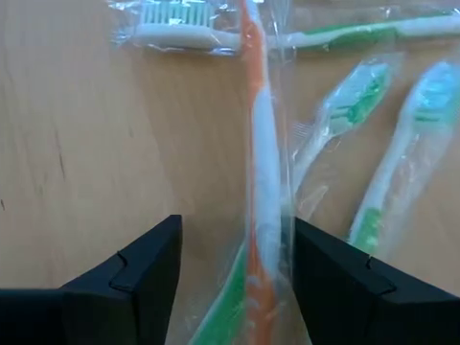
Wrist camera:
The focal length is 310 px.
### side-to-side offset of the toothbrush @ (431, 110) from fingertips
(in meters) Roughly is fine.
right by 0.08m

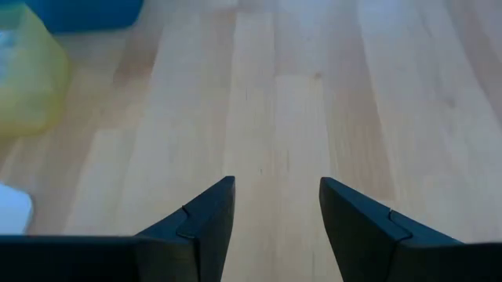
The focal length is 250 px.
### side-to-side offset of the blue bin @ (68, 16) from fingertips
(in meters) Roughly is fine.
left by 0.24m

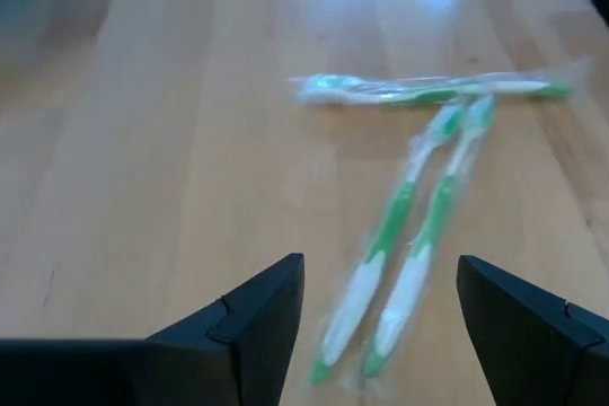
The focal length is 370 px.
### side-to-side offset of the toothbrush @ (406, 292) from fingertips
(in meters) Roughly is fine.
right by 0.02m

